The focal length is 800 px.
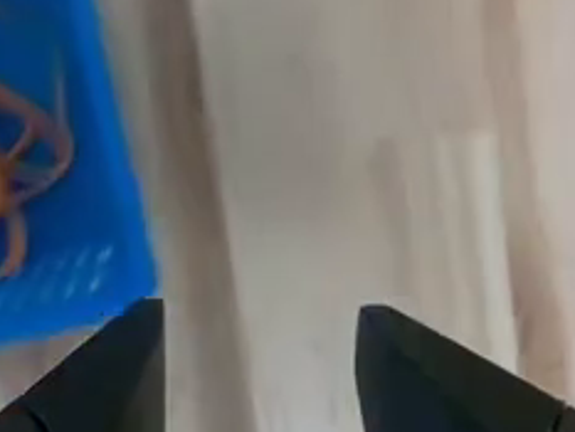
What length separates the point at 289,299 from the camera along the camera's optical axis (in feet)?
0.866

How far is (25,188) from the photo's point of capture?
9.56 inches

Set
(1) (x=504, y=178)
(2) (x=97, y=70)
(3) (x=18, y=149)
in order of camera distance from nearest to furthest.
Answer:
(2) (x=97, y=70)
(3) (x=18, y=149)
(1) (x=504, y=178)

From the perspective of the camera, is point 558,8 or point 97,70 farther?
point 558,8

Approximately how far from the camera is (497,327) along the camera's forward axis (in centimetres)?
27.0

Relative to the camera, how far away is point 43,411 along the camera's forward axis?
72 mm

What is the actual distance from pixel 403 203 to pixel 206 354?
8.1 centimetres

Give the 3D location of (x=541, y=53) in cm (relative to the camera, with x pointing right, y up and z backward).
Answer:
(7.7, 5.0, -25.7)

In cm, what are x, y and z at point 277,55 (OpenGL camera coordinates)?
(-0.4, 5.0, -25.1)

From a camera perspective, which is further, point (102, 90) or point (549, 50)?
point (549, 50)

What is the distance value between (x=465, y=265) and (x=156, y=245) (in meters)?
0.100

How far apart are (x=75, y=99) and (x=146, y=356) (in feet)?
0.571

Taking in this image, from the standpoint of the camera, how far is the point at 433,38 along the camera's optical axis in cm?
25.4

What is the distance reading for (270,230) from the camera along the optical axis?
26.0 cm

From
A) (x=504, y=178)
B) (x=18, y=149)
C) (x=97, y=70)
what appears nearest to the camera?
(x=97, y=70)

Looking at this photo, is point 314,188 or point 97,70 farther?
point 314,188

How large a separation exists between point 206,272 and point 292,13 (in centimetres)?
8.7

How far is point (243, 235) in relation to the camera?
260mm

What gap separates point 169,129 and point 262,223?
4.3 cm

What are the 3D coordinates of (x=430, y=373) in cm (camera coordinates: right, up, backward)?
(1.4, -1.6, -8.5)

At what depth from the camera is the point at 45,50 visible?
0.797ft

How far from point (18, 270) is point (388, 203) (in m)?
0.119

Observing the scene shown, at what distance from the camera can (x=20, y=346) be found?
0.260m
